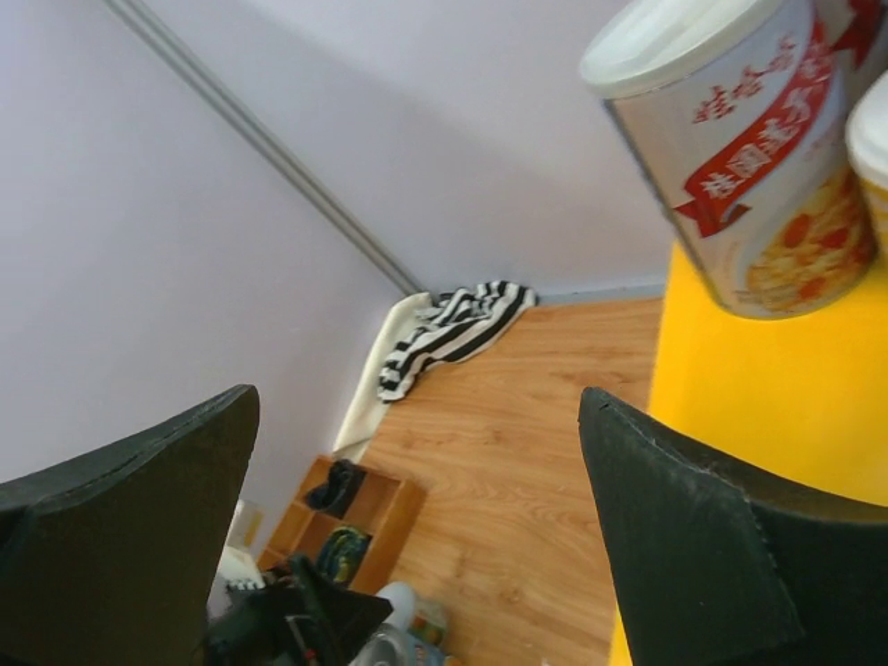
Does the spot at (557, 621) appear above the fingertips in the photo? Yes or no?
No.
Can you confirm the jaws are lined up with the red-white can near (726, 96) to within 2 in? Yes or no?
no
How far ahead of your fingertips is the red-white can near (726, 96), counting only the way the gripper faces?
Projected onto the approach axis, the distance from the fingertips to the red-white can near (726, 96) comes to 7.0 cm.
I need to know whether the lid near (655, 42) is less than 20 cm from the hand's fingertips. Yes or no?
yes
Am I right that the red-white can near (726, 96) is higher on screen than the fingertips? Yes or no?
Yes.
